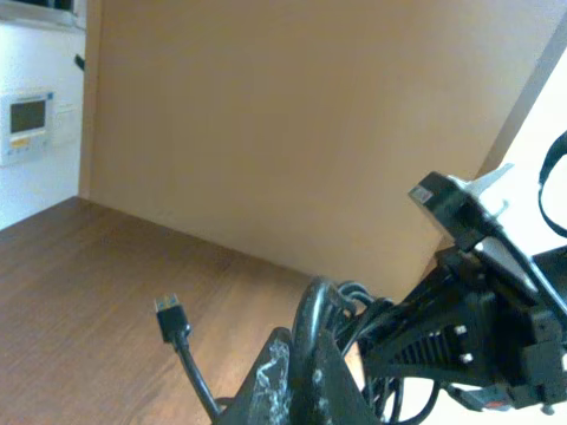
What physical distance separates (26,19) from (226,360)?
67.0 cm

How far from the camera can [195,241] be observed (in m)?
0.908

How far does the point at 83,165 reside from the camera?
930 mm

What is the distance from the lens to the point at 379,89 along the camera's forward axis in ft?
2.422

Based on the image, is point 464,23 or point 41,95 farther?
point 41,95

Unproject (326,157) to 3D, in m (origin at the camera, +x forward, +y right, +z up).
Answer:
(0.811, 0.092, 0.116)

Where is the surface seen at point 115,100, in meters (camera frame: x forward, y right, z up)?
(0.860, -0.367, 0.244)

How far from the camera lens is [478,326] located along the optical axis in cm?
21.5

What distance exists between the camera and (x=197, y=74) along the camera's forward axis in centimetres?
80.3

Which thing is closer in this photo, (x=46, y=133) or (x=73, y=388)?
(x=73, y=388)

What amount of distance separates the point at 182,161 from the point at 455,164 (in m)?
0.588

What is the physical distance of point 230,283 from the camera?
79.6cm

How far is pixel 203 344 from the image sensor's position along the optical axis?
63.0cm

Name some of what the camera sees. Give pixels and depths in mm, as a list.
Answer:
- loose plug (171, 319): 216 mm
- wall panel (25, 118): 707 mm

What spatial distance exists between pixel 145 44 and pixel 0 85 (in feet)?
0.887

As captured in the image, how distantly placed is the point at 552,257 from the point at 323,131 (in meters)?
0.606

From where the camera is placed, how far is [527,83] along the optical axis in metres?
0.679

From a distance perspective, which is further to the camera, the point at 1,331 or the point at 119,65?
the point at 119,65
